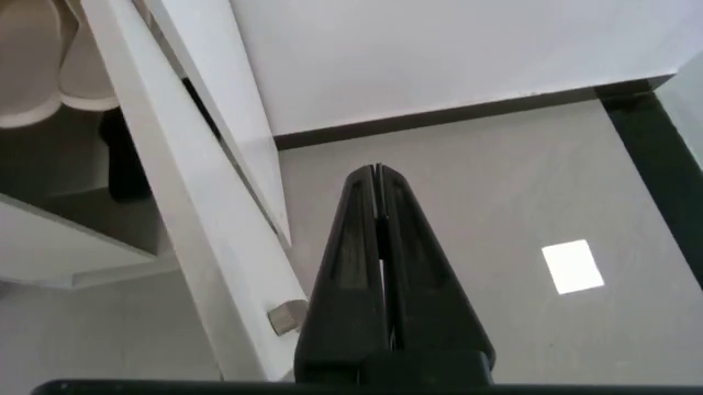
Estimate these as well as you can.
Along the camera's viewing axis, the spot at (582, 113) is 1052 mm out.
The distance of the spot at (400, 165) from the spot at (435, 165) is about 100 mm.
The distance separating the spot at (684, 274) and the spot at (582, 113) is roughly 504 mm.
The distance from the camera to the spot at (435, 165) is 1002 mm.
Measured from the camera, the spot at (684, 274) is 930 mm away.
